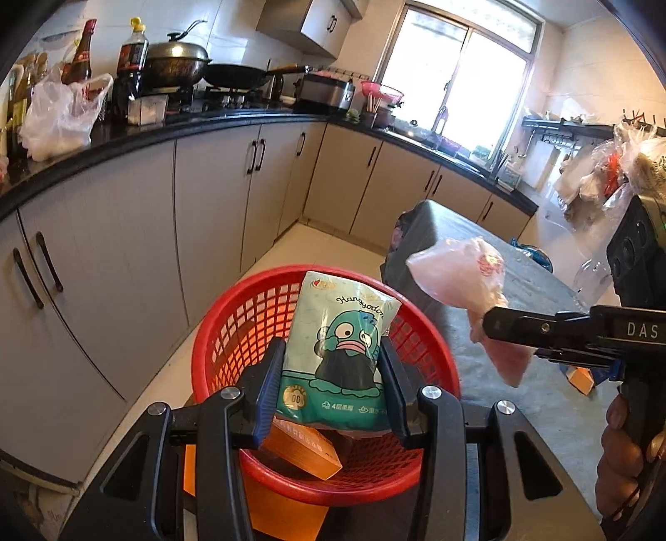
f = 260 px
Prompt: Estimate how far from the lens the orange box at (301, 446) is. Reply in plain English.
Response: Seen from the camera, the orange box at (301, 446) lies at a depth of 179 mm.

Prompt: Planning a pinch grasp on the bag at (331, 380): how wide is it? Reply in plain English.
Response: The bag at (331, 380) measures 39 mm across.

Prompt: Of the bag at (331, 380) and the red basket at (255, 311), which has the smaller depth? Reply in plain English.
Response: The nearer to the camera, of the bag at (331, 380) and the red basket at (255, 311), is the bag.

